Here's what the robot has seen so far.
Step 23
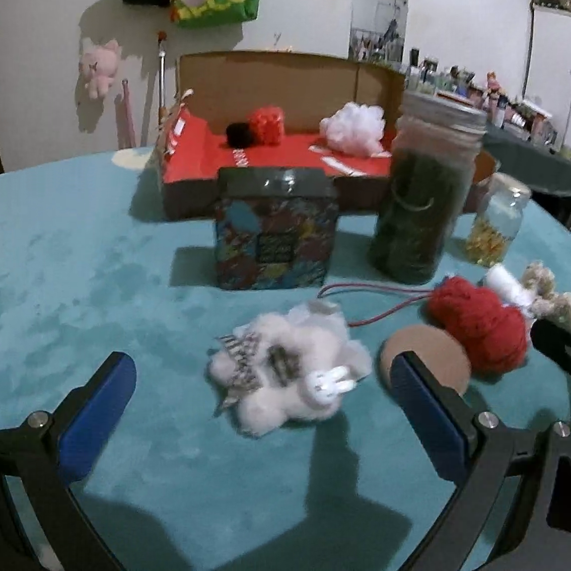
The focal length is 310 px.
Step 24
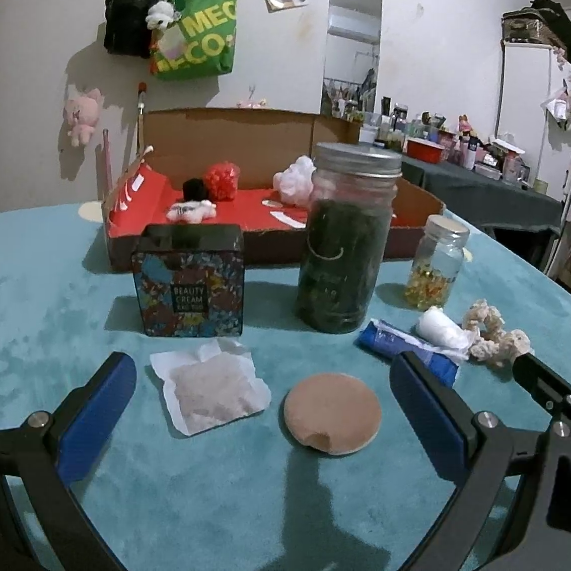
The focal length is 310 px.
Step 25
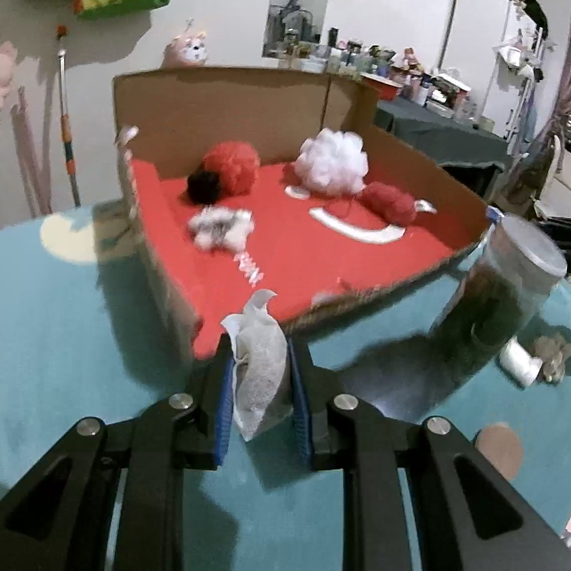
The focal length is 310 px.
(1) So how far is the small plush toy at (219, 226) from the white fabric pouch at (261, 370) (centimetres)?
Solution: Straight line: 18.9 centimeters.
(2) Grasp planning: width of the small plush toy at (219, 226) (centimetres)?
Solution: Best guess: 5.8 centimeters.
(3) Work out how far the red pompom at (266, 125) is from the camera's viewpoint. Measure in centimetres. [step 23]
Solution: The depth is 38.7 centimeters.
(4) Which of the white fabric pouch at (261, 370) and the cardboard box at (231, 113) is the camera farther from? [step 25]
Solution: That's the cardboard box.
